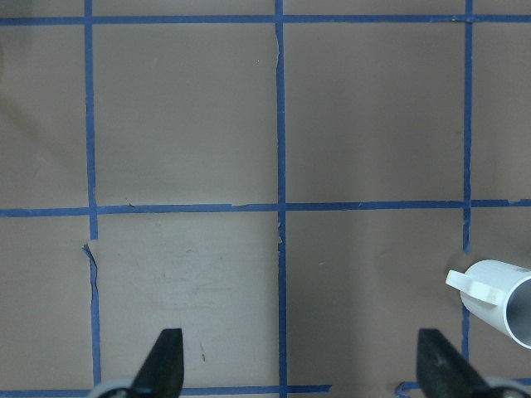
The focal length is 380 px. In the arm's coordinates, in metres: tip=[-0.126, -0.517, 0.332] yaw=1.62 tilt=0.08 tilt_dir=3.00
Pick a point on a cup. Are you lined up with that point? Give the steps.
Cup: at (494, 288)
Going straight down, the gripper lands at: (273, 238)
Offset right in the picture ≈ 0.238 m
Offset up in the picture ≈ -0.046 m
Picture right, in the arm's axes = (cos(yaw), sin(yaw)) = (cos(1.62), sin(1.62)) = (-0.049, 0.999)
Picture up, in the arm's axes = (-sin(yaw), cos(yaw)) = (-0.999, -0.049)
Move = offset right × picture right + offset up × picture up = 0.238 × (-0.049, 0.999) + (-0.046) × (-0.999, -0.049) = (0.034, 0.240) m
New position = tip + move = (-0.126, -0.517) + (0.034, 0.240) = (-0.092, -0.277) m
Length of the move = √(0.034² + 0.240²) = 0.242 m
Lined up (within 0.02 m)? 0.242 ≥ 0.02, so no
